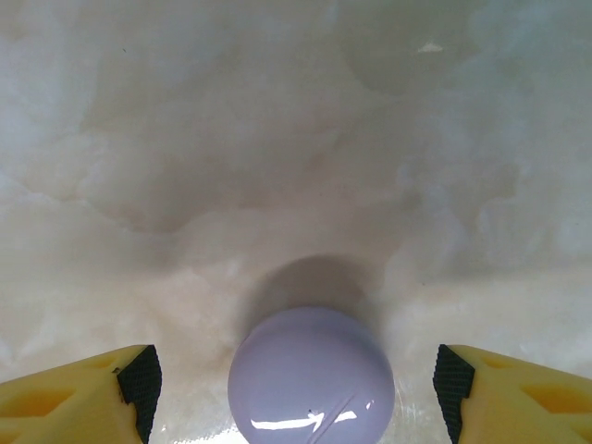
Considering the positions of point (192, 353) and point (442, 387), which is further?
point (192, 353)

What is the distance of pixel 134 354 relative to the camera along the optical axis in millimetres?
83

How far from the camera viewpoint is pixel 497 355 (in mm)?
81

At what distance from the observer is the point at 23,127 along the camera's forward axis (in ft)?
0.368

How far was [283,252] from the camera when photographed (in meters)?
0.115

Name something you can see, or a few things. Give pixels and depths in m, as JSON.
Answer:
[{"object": "glossy round lilac case", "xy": [310, 375], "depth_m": 0.099}]

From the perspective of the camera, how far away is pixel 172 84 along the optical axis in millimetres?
108

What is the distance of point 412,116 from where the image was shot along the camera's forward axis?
0.352ft

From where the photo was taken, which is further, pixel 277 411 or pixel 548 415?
pixel 277 411

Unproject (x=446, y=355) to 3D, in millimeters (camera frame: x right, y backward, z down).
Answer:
(36, -87, 31)

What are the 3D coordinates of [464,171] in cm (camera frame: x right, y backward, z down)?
(5.1, -10.9, -1.6)

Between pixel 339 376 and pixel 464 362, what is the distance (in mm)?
34

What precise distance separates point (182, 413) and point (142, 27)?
12.5cm

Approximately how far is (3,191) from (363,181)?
11.5cm

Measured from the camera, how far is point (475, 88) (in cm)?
10.5

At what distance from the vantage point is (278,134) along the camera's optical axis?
0.110 m

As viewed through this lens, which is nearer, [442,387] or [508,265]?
[442,387]

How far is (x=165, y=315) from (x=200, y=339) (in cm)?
1.4
